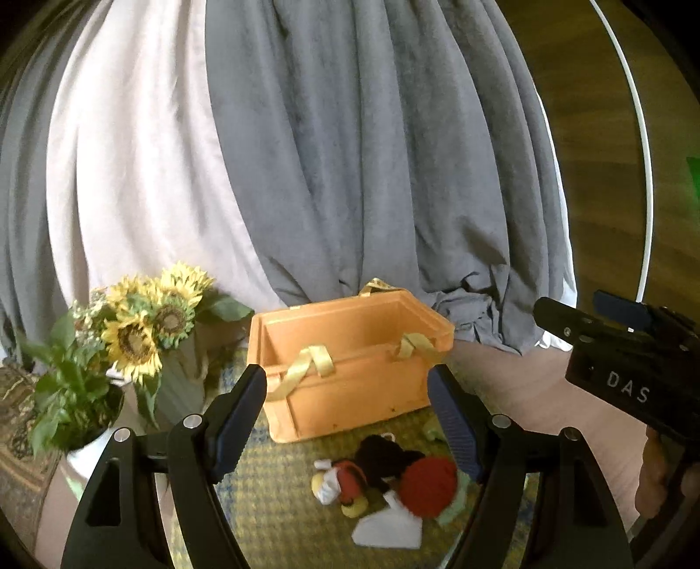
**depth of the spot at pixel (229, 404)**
83 mm.

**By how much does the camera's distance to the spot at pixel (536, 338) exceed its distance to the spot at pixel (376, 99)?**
104 mm.

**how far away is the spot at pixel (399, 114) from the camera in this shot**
406 mm.

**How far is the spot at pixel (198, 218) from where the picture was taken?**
433 mm.

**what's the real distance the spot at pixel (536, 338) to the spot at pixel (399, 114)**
544 mm.

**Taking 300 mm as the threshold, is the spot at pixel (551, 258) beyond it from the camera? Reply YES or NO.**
YES.

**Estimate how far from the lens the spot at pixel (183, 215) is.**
416 mm.

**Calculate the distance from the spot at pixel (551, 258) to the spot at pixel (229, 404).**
587 mm.

